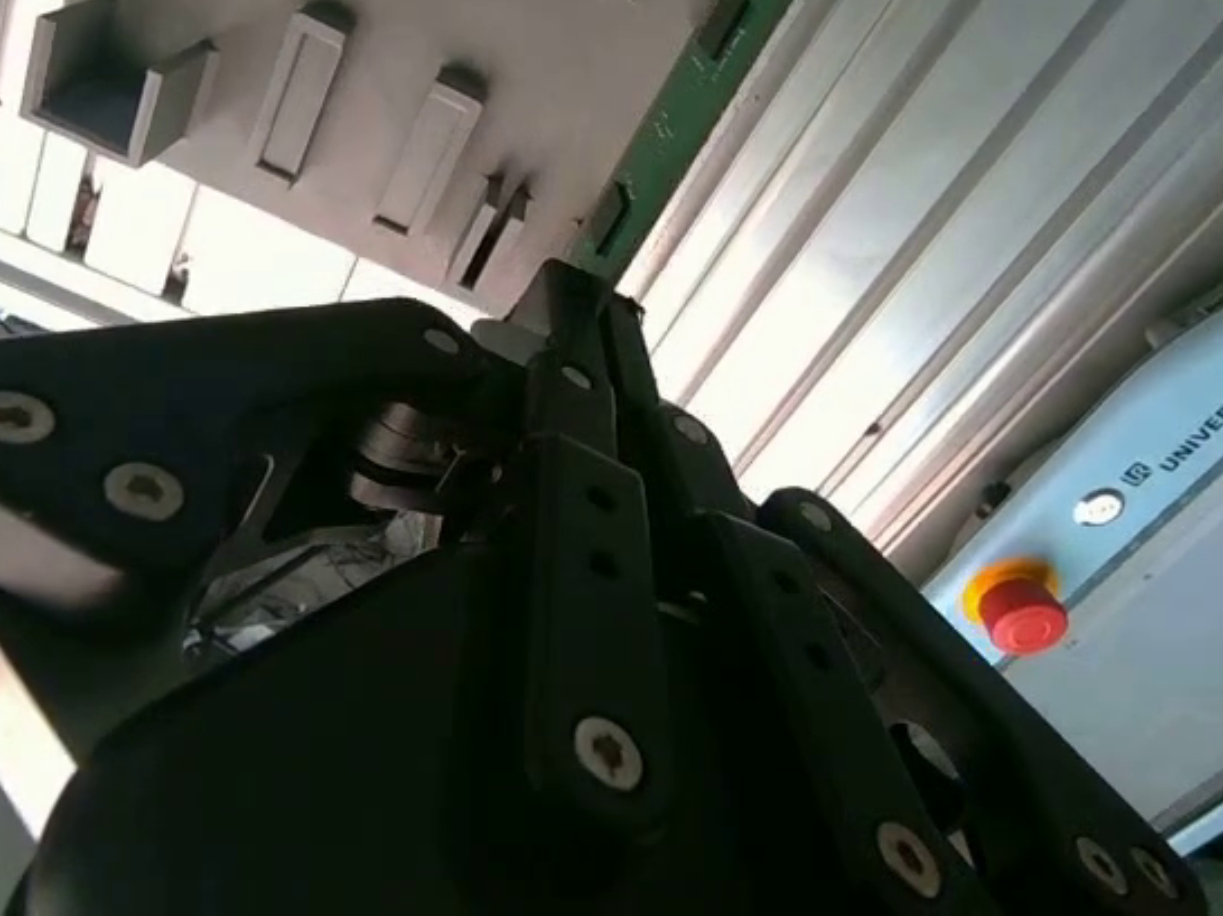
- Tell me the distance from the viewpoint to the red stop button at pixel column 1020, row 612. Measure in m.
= 0.333
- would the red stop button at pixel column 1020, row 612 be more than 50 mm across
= No.
